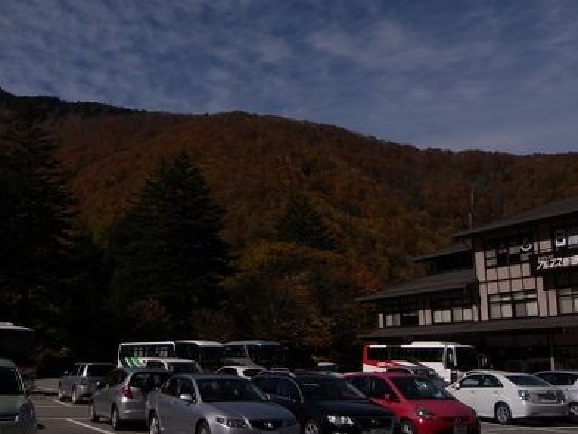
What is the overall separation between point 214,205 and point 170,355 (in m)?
29.1

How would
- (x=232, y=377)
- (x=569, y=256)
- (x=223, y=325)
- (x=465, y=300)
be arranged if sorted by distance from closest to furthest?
(x=232, y=377) → (x=569, y=256) → (x=465, y=300) → (x=223, y=325)

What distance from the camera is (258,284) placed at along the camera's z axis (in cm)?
6007

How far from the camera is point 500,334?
43.1 metres

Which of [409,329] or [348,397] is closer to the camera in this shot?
[348,397]

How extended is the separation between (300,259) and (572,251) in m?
26.7

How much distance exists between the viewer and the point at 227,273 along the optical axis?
65.5 meters

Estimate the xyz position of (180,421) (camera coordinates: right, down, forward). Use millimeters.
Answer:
(-2014, 3784, 14947)

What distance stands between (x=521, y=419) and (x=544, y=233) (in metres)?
20.0

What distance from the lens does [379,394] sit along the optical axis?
17.4 m

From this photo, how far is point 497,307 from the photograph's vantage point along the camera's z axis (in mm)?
44331

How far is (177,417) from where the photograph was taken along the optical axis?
15.1 meters

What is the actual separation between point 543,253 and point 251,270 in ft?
96.0

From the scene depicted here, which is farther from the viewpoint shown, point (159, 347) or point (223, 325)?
point (223, 325)

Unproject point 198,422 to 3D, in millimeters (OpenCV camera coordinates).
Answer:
(-1601, 3616, 14204)

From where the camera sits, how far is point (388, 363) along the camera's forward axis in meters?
39.2

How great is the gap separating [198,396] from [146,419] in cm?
377

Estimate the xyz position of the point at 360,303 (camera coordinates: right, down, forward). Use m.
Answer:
(5.17, 6.29, 59.59)

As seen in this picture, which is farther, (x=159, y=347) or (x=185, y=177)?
(x=185, y=177)

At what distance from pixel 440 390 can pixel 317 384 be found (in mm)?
2693

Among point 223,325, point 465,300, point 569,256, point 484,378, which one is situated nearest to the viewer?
point 484,378

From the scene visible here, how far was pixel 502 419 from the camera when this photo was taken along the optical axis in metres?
23.1

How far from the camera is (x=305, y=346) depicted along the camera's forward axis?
5731cm
